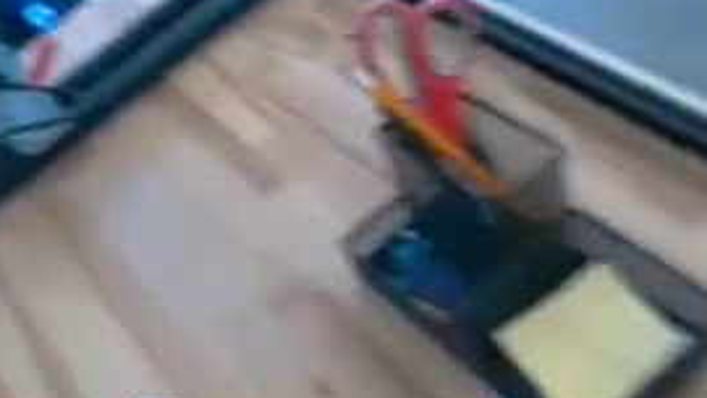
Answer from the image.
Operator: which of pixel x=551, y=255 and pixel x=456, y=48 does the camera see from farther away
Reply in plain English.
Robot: Looking at pixel x=551, y=255 and pixel x=456, y=48, the one further back is pixel x=456, y=48.
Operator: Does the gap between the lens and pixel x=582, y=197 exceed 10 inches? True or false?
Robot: True
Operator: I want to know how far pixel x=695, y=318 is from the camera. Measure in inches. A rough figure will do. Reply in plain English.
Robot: In camera coordinates, pixel x=695, y=318 has a depth of 20 inches.
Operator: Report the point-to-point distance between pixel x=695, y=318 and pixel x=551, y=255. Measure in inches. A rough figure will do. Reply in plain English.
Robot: A straight line from pixel x=695, y=318 to pixel x=551, y=255 would be 3 inches long.
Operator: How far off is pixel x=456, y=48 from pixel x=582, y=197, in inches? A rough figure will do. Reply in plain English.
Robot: The distance of pixel x=582, y=197 from pixel x=456, y=48 is about 7 inches.
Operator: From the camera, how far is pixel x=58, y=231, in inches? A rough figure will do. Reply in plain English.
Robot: The z-distance from the camera to pixel x=58, y=231 is 27 inches.
